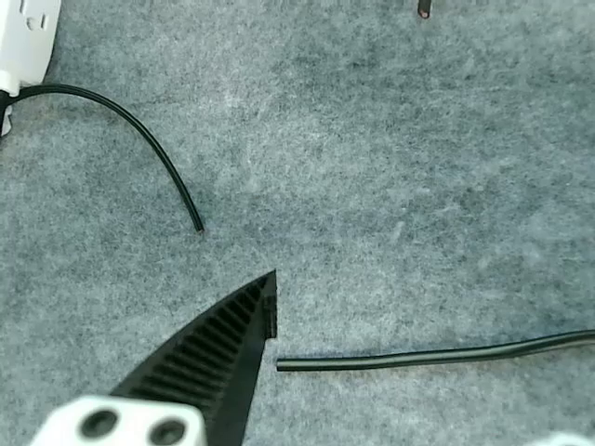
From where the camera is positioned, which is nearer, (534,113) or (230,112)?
(534,113)

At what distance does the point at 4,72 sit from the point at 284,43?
0.12m

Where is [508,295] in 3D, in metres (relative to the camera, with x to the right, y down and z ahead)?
(0.082, 0.028, 0.164)

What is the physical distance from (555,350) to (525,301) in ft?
0.07

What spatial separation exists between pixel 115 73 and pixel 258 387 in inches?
6.15

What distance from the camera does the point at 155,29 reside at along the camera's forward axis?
0.630 ft

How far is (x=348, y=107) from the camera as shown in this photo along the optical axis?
0.575 feet

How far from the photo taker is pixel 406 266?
6.72 inches

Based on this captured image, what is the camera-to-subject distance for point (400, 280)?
17.1 cm

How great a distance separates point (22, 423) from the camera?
0.20 metres

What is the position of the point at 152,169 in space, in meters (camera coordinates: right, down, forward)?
(-0.066, -0.025, 0.192)

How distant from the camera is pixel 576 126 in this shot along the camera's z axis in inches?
6.26

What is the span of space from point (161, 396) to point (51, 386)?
15.5 cm

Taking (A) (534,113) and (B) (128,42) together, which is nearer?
(A) (534,113)

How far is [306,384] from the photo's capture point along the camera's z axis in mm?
177

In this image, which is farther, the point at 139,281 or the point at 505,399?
the point at 139,281

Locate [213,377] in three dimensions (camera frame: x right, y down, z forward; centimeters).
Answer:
(-1.8, 3.3, 9.1)

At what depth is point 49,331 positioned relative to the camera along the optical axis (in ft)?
0.66

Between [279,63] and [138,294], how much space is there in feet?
0.40

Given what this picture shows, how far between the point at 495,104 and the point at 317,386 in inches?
5.30

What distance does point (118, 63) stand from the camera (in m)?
0.20
